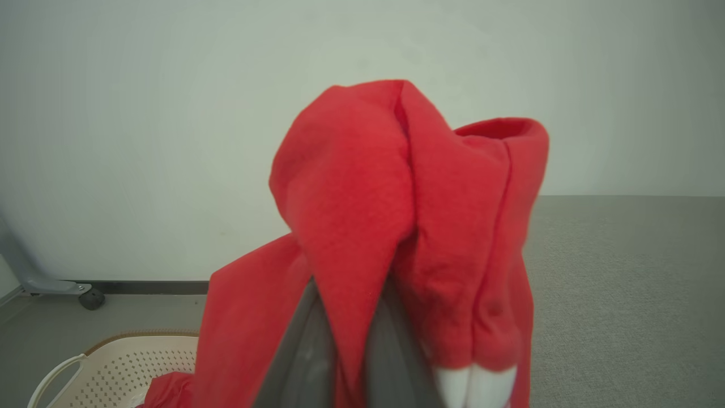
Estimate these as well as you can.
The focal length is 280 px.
Measured from the camera, pixel column 144, row 88 is 58 centimetres away.
As the crow flies, pixel column 92, row 188 to pixel column 536, row 37 is 108 centimetres.
The estimated depth of pixel column 193, row 55 from the camera is 55 centimetres.
Of pixel column 608, row 230 and pixel column 536, row 37, the camera is farther from pixel column 536, row 37.
Pixel column 193, row 55 lies at a distance from pixel column 144, row 88 of about 14 centimetres.
